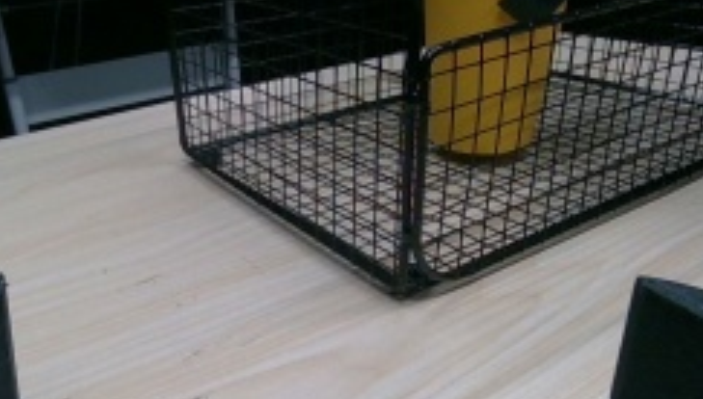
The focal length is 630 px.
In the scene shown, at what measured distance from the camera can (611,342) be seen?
236 mm

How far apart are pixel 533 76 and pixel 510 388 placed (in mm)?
202

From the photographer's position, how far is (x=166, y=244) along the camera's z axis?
0.299 m

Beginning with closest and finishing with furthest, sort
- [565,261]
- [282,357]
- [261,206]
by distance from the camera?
1. [282,357]
2. [565,261]
3. [261,206]

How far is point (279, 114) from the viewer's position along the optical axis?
473mm

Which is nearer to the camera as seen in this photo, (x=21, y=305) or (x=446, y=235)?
(x=21, y=305)

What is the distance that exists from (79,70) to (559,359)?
4.891 feet

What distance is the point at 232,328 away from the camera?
238mm

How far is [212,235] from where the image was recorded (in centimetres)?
30.7

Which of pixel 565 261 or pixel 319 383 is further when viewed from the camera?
pixel 565 261

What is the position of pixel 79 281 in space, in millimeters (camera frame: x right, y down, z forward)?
(-122, 37, 266)

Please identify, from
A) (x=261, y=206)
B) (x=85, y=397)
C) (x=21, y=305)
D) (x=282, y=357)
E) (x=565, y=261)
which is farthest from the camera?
(x=261, y=206)

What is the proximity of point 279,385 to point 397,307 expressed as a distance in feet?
0.211

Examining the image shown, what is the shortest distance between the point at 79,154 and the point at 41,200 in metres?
0.074

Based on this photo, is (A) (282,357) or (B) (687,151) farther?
(B) (687,151)

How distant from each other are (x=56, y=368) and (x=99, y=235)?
10.4 cm

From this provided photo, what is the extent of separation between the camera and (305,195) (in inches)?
12.94

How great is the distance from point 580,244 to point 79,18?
1.617 meters

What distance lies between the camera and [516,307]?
255 millimetres

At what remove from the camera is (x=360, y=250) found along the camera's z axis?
282 millimetres

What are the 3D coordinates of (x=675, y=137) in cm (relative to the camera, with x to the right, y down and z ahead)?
(19.3, -3.6, 41.6)

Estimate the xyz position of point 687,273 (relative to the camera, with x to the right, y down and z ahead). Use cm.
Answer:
(13.8, 3.2, 28.2)

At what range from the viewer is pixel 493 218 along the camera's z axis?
0.323m
